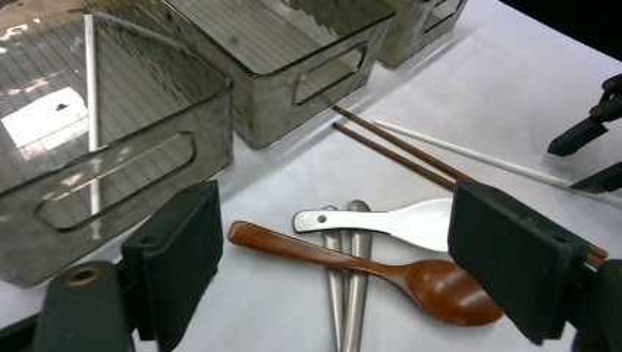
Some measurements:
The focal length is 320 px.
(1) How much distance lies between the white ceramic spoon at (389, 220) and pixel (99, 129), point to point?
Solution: 23.2 centimeters
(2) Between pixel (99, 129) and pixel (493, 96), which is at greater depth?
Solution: pixel (493, 96)
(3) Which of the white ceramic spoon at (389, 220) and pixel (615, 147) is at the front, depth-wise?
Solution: the white ceramic spoon at (389, 220)
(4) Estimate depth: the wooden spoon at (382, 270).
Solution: 20.4 centimeters
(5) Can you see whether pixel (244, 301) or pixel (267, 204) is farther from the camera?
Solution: pixel (267, 204)
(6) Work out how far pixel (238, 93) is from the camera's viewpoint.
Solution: 22.3 centimeters
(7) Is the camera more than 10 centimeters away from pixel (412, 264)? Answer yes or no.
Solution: yes
